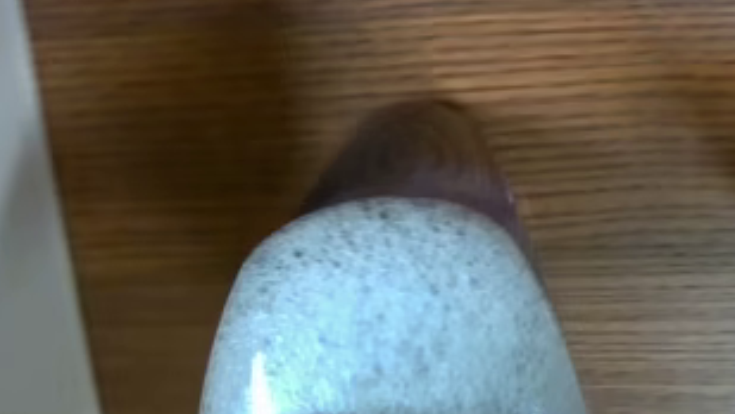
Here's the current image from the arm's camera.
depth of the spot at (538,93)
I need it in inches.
Depth: 6.7 inches.
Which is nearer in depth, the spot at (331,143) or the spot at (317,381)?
The spot at (317,381), by the look of it.
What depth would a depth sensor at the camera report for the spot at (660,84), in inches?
I'd say 6.6 inches.
